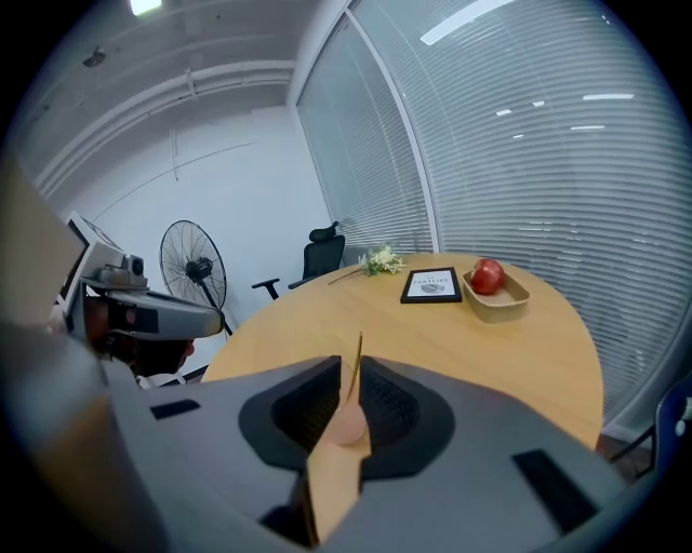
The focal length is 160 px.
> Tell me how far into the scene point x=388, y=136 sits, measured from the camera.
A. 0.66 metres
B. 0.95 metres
A.
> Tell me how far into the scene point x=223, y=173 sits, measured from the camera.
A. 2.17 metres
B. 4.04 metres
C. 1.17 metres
C.
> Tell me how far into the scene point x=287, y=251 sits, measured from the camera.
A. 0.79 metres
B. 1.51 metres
B.
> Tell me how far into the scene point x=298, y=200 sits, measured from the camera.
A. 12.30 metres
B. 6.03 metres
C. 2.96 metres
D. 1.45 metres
D.
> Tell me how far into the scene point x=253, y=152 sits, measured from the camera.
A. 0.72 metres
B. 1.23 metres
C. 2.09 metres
B.
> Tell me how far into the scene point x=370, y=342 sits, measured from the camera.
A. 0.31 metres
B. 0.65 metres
A.
